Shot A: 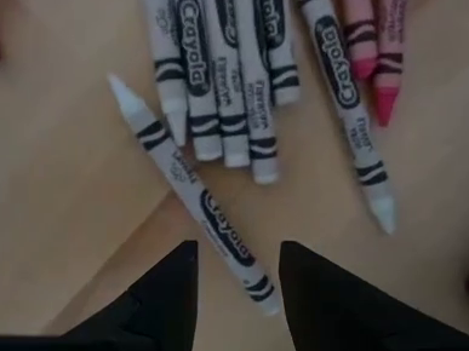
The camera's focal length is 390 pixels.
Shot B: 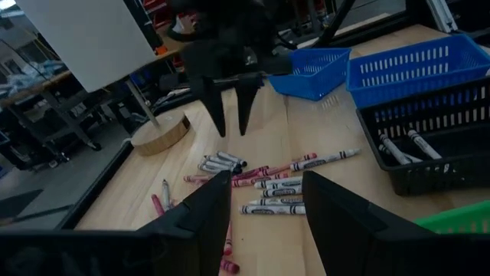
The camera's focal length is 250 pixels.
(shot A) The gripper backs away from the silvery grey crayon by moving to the right.
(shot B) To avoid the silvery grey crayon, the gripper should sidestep left.
